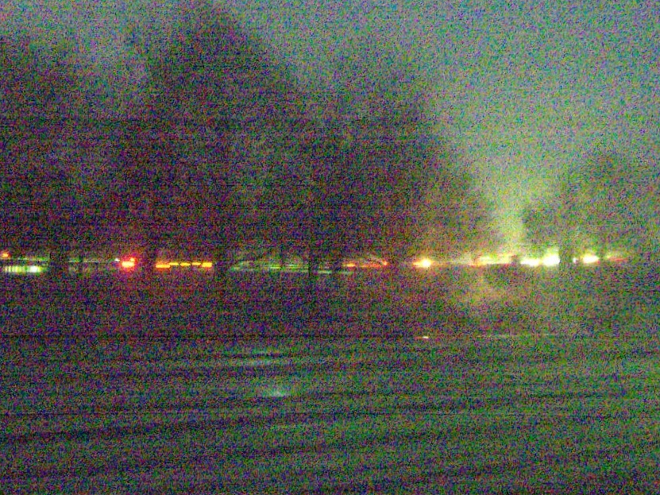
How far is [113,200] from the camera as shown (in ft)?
79.2

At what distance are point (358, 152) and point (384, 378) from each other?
31.1 meters

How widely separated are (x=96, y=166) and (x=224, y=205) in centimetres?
944

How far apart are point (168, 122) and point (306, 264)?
109 feet

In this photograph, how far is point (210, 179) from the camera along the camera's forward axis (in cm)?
3653

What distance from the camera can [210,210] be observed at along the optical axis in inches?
1462

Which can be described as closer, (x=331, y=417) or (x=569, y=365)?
(x=331, y=417)

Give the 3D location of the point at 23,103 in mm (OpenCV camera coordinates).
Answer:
(-9107, -4113, 22550)

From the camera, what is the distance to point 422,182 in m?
33.7

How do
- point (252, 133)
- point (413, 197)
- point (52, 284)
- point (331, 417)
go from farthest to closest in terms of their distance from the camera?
point (52, 284)
point (252, 133)
point (413, 197)
point (331, 417)

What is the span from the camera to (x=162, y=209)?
27.5 metres

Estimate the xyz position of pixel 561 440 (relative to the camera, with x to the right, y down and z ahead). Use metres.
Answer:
(1.19, 0.97, 4.18)

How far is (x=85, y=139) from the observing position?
23322 millimetres

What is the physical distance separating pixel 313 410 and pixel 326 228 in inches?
1123

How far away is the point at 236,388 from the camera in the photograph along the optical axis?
9.85 feet

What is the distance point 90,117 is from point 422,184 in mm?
14865

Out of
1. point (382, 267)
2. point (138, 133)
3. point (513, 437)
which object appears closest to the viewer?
point (513, 437)

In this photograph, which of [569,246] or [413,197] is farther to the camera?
[569,246]

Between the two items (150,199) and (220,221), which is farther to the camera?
(220,221)

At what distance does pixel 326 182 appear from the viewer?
1210 inches

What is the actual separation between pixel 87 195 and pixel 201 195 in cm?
910

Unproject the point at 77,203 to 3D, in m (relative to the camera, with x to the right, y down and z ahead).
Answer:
(-7.50, -1.27, 22.63)

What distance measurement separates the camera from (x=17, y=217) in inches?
1002
